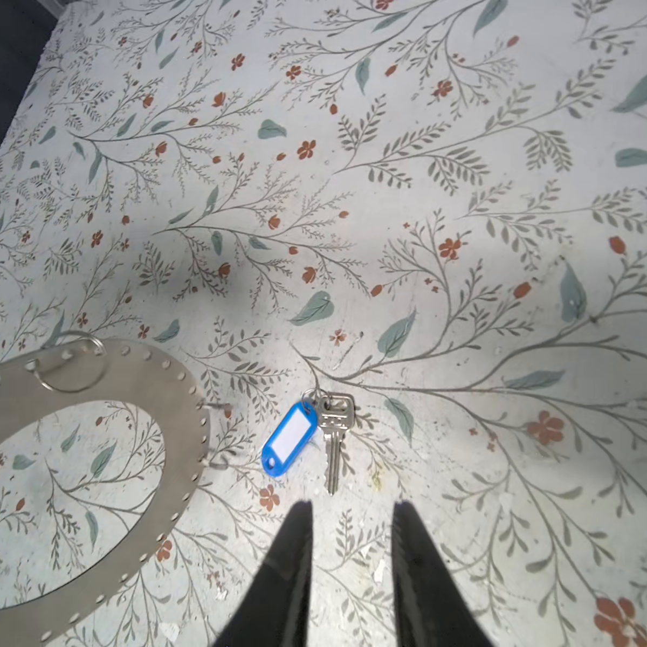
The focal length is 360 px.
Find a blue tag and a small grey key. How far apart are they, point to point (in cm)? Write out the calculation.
Blue tag: pixel (297, 427), depth ≈ 22.6 cm
Small grey key: pixel (334, 407), depth ≈ 22.3 cm
Gap in the image plane ≈ 2.6 cm
Depth gap = 22.6 - 22.3 = 0.3 cm
Distance = √(gap in the image plane² + depth gap²) = √(2.6² + 0.3²) = 2.6 cm
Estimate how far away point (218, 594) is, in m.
0.221
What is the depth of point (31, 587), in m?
0.277
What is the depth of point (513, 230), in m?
0.211
